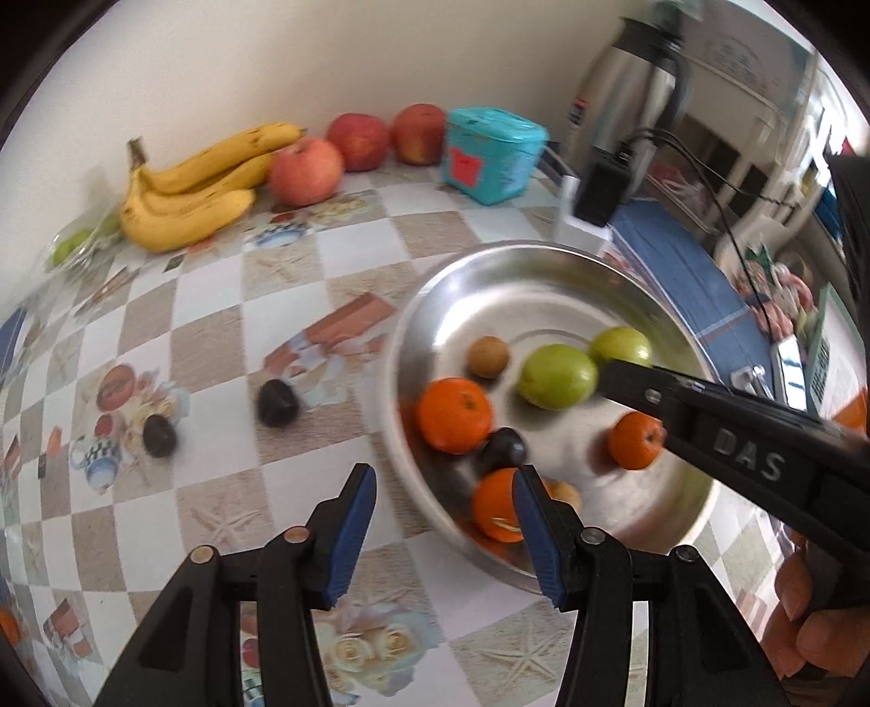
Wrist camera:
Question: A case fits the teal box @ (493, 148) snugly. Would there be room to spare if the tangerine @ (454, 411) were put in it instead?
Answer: yes

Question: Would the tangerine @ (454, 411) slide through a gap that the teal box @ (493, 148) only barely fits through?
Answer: yes

